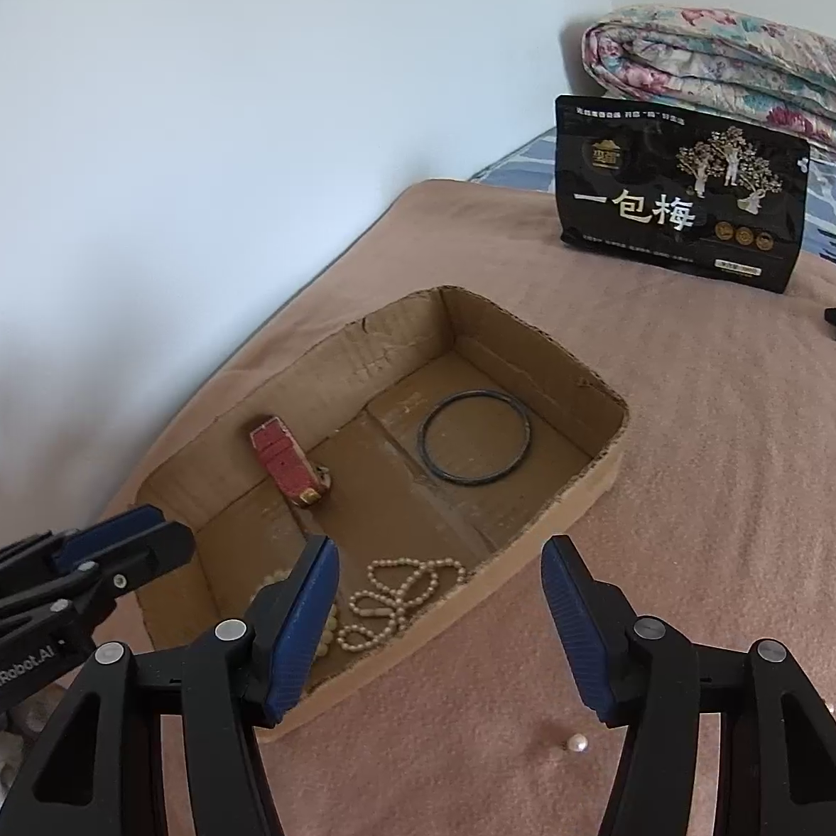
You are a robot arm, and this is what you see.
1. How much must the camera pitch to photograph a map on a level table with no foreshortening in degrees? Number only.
41
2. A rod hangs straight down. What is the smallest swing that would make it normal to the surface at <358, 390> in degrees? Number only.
74
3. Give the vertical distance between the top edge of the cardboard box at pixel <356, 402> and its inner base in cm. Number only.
5.8
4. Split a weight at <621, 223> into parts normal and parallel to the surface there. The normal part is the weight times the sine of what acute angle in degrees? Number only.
5
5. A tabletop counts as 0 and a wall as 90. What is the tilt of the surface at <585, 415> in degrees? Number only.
87
